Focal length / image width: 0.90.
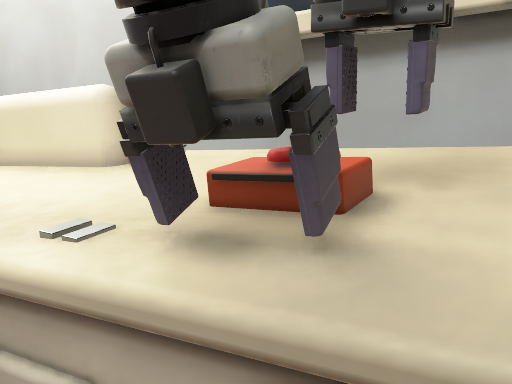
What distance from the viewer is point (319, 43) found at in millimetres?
1041

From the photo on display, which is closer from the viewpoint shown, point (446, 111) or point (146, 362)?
point (146, 362)

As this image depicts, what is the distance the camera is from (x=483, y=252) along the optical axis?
0.239 meters

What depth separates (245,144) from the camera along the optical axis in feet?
3.930

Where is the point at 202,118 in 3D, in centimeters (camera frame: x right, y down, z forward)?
(-2.6, -3.5, 22.1)

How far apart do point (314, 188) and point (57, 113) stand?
2.039 ft

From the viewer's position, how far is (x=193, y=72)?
0.214 metres

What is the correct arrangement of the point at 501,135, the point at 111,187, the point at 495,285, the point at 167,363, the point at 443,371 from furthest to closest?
the point at 501,135, the point at 111,187, the point at 167,363, the point at 495,285, the point at 443,371

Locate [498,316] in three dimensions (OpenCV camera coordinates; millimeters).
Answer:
(91, 47, 174)

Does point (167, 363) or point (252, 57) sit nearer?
point (252, 57)

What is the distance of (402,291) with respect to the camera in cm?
20.1

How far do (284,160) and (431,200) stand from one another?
0.116 meters

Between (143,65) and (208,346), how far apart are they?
141mm

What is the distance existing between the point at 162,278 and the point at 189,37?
0.120 metres

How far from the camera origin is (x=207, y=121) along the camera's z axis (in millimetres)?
225

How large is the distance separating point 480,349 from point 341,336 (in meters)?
0.047

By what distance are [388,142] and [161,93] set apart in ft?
2.843

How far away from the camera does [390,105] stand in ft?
3.250

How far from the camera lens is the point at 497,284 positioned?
201mm

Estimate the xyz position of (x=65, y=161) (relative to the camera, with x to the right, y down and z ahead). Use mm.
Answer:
(-309, -50, 753)

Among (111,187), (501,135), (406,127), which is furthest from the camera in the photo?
(406,127)

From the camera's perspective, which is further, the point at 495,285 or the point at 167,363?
the point at 167,363

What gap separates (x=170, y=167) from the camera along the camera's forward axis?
0.983 feet
